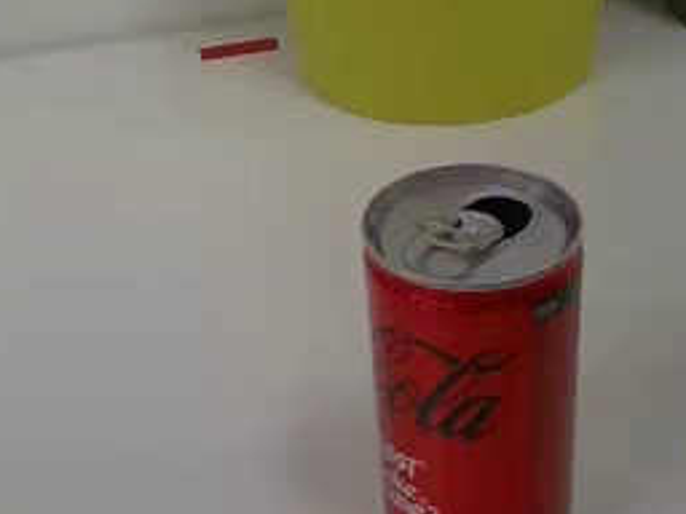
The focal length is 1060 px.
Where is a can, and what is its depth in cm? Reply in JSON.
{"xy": [470, 370], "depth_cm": 24.2}
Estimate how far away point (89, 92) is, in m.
0.589
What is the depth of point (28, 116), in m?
0.573
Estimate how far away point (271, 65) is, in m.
0.598
